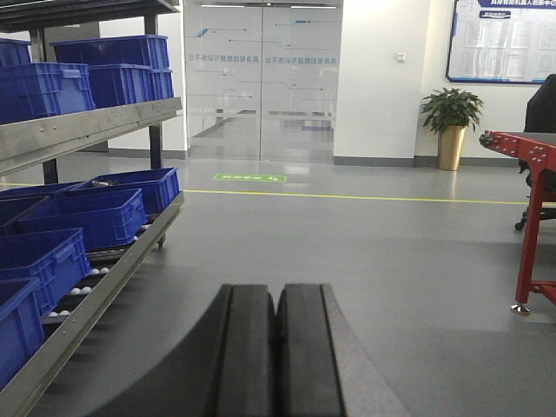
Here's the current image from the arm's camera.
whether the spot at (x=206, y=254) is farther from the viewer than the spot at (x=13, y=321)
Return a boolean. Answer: True
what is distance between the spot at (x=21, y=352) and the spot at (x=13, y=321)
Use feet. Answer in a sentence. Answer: Measured in 3D, the distance from the spot at (x=21, y=352) to the spot at (x=13, y=321) is 0.2 feet.
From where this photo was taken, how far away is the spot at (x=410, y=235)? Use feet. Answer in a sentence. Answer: The spot at (x=410, y=235) lies at roughly 9.4 feet from the camera.
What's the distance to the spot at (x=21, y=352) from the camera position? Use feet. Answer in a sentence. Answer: The spot at (x=21, y=352) is at a depth of 3.1 feet.
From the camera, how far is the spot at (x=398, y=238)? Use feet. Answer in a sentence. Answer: The depth at the spot at (x=398, y=238) is 9.2 feet.
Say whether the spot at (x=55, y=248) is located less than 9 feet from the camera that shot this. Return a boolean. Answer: True
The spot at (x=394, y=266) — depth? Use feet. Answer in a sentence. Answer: The spot at (x=394, y=266) appears at a camera distance of 7.9 feet.
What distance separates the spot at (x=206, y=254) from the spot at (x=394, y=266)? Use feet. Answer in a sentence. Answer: The direct distance between the spot at (x=206, y=254) and the spot at (x=394, y=266) works out to 3.6 feet.
